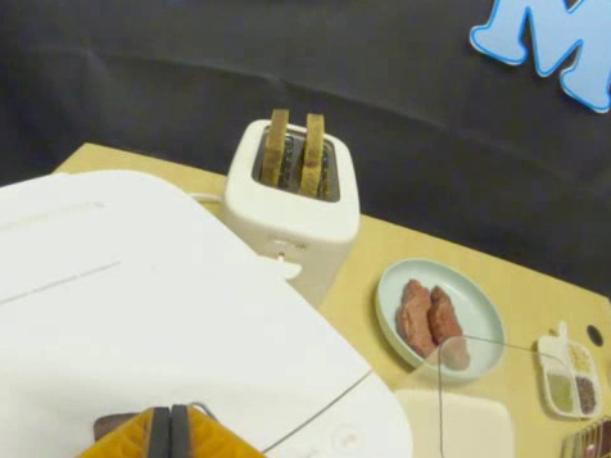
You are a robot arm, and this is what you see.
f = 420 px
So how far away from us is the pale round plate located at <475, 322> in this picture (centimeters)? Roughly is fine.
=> ~59 centimeters.
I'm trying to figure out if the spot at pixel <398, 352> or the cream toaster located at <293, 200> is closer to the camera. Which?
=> The cream toaster located at <293, 200>.
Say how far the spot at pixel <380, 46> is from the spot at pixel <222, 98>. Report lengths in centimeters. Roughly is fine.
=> ~30 centimeters.
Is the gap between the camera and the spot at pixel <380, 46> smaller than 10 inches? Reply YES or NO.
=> NO.
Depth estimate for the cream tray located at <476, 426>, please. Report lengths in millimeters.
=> ~417 millimeters.
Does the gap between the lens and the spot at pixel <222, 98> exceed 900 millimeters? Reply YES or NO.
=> NO.
